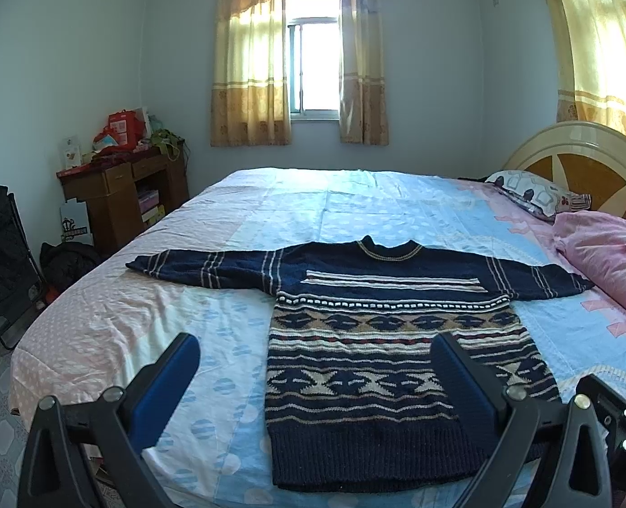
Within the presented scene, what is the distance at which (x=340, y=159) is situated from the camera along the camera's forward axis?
2.32m

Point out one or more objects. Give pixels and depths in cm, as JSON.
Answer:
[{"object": "navy patterned knit sweater", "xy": [380, 331], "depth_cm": 41.6}, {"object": "wooden desk", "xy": [118, 192], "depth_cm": 158.0}, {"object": "bed", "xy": [276, 219], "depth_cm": 86.4}]

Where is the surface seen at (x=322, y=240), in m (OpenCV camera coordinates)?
(0.024, -0.036, 0.733)

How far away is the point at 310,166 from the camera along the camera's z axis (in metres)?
2.38

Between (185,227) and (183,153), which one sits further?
(183,153)

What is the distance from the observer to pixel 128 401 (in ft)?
0.20

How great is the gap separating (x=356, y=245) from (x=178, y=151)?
7.772 feet

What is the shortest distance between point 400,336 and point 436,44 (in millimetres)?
2607

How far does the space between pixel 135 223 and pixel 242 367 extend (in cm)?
195.9

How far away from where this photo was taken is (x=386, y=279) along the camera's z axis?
1.822 ft

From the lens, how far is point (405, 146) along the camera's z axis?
2201 mm

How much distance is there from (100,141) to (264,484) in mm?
2610

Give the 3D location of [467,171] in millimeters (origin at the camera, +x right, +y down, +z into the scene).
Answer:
(1438, -773, 2204)

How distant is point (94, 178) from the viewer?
1.42 metres

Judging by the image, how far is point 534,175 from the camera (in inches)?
42.20

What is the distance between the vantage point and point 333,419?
277mm

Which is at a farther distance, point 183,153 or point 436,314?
point 183,153

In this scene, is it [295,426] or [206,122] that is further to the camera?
[206,122]
